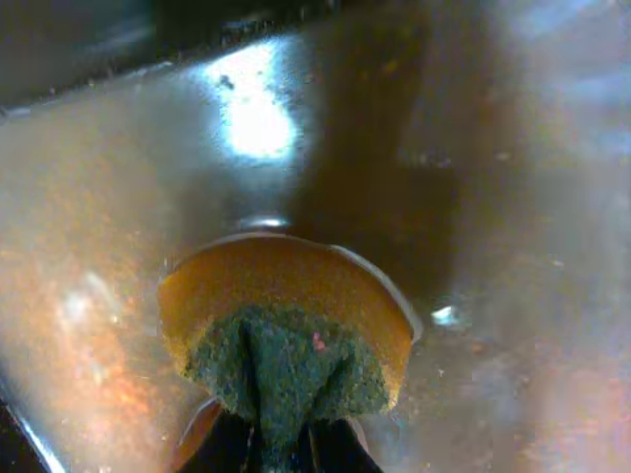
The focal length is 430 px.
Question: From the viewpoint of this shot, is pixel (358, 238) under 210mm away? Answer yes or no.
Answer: Yes

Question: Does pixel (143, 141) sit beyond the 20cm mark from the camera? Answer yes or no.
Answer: No

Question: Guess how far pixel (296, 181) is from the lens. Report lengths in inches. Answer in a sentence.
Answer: The estimated depth of pixel (296, 181) from the camera is 3.4in.

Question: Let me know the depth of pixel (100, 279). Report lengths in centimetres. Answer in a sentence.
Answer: The distance between the lens and pixel (100, 279) is 9.5cm.

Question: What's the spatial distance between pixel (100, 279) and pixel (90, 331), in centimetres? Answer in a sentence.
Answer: The distance separating pixel (100, 279) and pixel (90, 331) is roughly 1.6cm.

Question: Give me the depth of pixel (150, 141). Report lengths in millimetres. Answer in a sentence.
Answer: Looking through the camera, pixel (150, 141) is about 83mm away.

